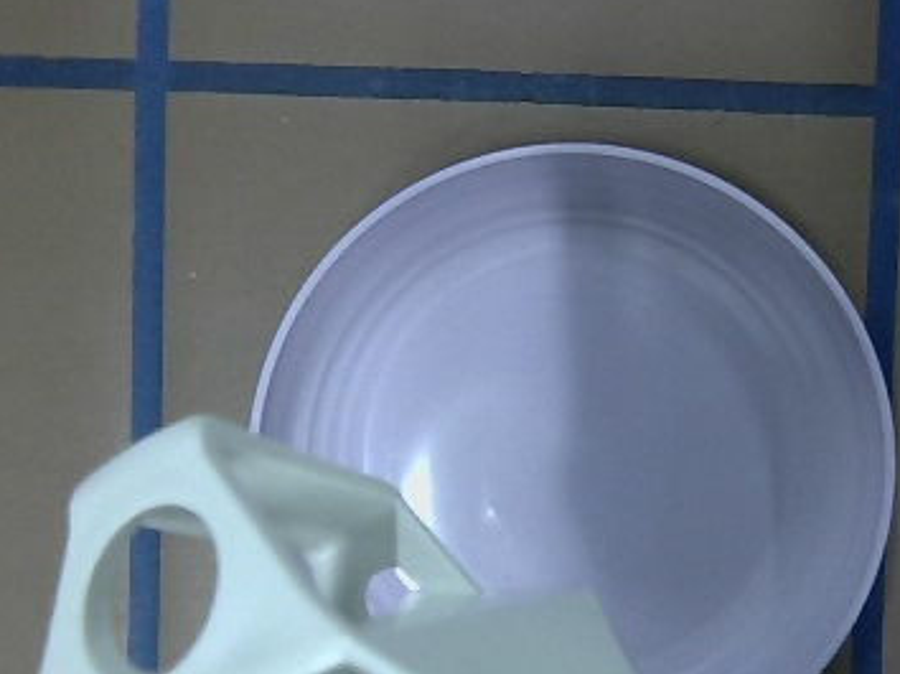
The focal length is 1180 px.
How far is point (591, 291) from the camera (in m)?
0.382
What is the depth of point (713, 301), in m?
0.382
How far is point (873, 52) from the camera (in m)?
0.383
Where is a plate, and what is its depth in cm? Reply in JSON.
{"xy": [606, 372], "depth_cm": 38.4}
